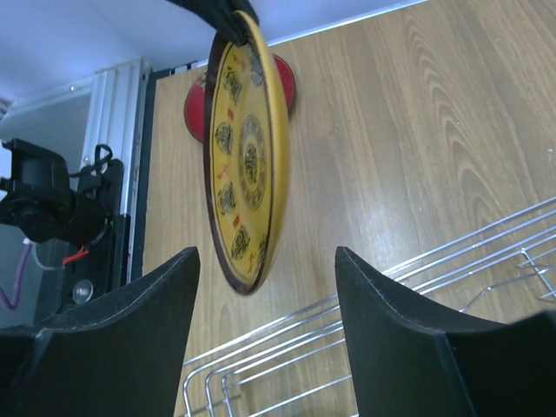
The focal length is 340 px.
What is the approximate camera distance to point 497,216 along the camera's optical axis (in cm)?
33.6

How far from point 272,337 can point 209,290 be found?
9.1cm

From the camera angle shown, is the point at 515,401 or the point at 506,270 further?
the point at 506,270

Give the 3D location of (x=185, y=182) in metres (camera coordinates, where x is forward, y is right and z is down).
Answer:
(0.454, -0.126, -0.037)

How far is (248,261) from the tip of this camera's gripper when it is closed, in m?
0.055

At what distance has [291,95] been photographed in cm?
43.8

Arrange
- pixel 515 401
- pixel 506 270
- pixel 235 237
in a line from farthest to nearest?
pixel 506 270, pixel 235 237, pixel 515 401

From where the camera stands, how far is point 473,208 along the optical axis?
1.130ft

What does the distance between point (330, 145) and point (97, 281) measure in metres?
0.336

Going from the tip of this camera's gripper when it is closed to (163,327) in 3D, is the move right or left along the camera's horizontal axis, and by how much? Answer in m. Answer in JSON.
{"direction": "left", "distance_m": 0.030}

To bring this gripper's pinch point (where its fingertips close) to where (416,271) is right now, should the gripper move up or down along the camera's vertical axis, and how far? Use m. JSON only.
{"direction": "down", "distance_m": 0.041}

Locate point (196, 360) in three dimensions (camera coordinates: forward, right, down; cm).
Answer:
(36.5, -9.0, 16.1)

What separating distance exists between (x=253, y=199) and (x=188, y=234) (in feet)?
0.811

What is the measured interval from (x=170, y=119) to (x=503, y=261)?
454 mm

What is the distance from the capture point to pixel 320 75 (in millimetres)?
457

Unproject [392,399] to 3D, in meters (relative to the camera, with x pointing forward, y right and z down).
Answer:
(0.076, 0.025, 0.042)

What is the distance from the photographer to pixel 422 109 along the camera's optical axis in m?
0.399

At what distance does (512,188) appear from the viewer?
13.42 inches

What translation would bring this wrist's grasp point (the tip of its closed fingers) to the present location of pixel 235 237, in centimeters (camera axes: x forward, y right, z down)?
(7.7, -2.3, -0.2)

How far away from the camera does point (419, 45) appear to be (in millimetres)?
432

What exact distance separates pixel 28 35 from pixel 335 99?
0.472 metres

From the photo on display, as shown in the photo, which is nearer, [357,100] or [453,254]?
[453,254]

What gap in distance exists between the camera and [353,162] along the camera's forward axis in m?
0.398

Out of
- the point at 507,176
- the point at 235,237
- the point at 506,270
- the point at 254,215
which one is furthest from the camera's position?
the point at 507,176

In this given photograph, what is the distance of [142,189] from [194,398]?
0.904 ft

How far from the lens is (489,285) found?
317mm

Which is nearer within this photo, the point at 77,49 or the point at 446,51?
the point at 446,51
